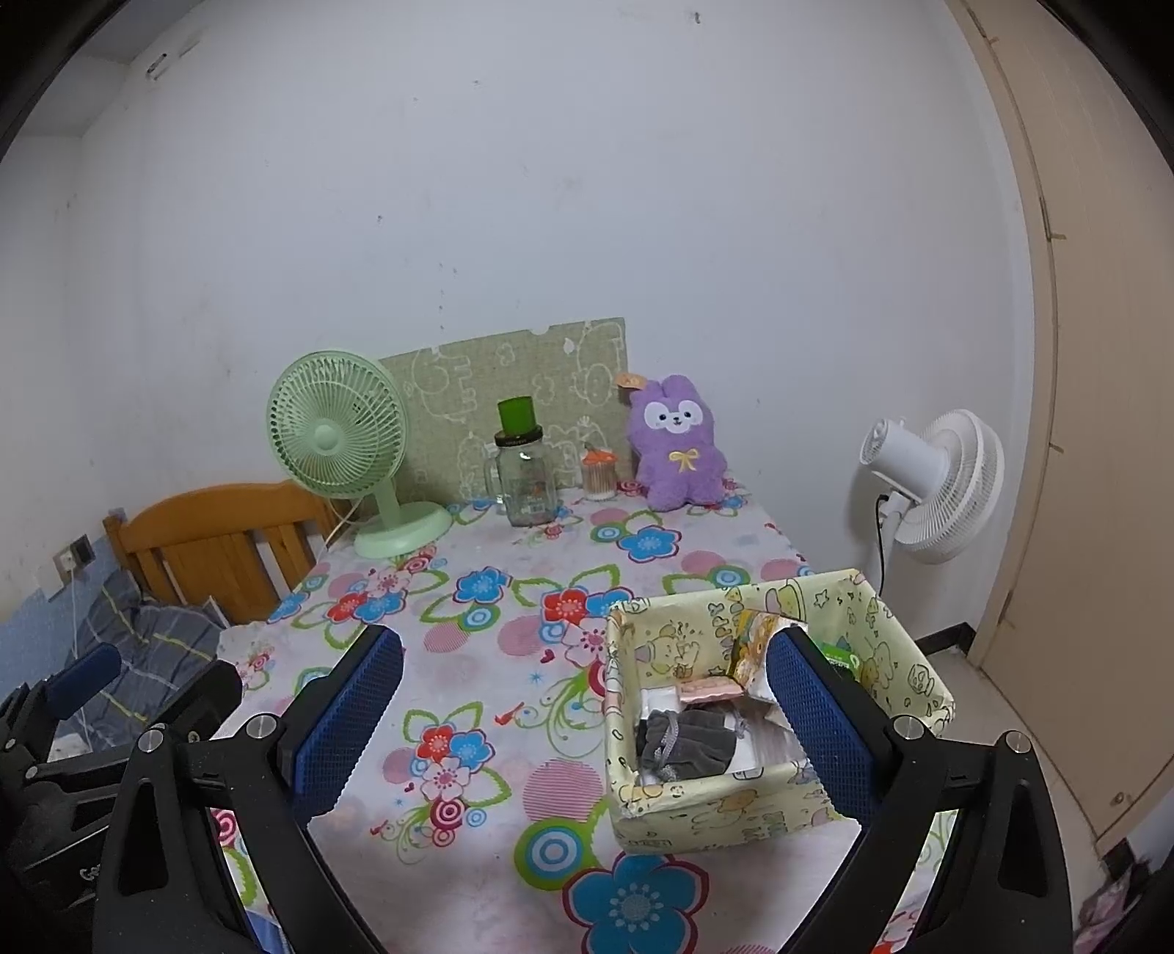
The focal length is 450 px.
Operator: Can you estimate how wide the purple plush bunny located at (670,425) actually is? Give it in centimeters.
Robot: 12.2 centimeters
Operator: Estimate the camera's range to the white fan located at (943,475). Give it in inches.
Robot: 23.1 inches
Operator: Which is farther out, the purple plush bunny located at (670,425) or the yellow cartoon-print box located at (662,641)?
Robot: the purple plush bunny
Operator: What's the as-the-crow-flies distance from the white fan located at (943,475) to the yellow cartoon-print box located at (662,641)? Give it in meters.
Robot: 0.637 meters
